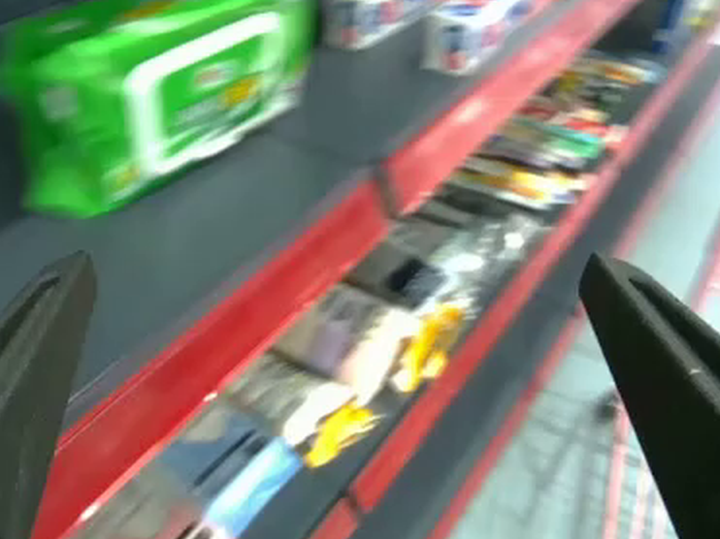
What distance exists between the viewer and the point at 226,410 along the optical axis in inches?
28.26

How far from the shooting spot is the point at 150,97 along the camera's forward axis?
347mm

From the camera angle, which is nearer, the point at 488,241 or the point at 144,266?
the point at 144,266

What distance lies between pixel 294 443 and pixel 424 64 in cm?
41.6

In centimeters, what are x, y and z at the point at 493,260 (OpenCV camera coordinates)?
(19.0, -1.0, 96.0)

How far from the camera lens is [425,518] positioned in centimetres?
106.8

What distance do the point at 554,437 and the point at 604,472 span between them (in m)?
0.11

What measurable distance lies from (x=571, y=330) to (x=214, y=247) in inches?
45.97

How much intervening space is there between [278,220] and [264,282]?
0.04 m

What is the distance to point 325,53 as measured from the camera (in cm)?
55.4

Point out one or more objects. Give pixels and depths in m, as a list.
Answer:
- green wipes pack (160, 76): 0.346 m
- shelf (160, 251): 0.348 m

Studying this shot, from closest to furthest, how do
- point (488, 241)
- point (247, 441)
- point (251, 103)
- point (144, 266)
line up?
point (144, 266), point (251, 103), point (247, 441), point (488, 241)

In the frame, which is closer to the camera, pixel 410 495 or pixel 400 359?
pixel 400 359

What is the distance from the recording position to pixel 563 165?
3.863ft

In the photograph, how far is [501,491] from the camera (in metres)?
1.25

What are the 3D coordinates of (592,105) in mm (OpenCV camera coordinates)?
(456, -323, 1345)

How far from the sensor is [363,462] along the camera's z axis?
72.7 cm

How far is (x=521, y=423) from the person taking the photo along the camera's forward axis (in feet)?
4.10
